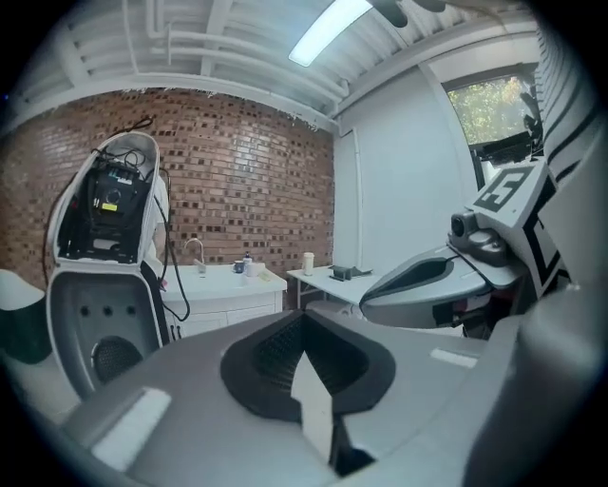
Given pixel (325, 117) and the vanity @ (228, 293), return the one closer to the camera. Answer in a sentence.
Checking pixel (325, 117) against the vanity @ (228, 293), the one with less depth is the vanity @ (228, 293).
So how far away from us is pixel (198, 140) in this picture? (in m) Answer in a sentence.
Looking through the camera, pixel (198, 140) is about 0.92 metres away.
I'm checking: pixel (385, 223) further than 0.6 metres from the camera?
yes
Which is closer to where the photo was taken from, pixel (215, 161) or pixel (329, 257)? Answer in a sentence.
When pixel (215, 161) and pixel (329, 257) are compared by distance to the camera, the closer is pixel (215, 161).
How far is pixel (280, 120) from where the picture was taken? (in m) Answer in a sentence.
The image puts pixel (280, 120) at a depth of 1.33 metres.
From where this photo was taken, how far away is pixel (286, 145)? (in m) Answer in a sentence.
The camera depth at pixel (286, 145) is 1.38 metres.
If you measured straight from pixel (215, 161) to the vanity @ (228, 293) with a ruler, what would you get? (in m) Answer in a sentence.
The direct distance between pixel (215, 161) and the vanity @ (228, 293) works out to 1.08 metres.
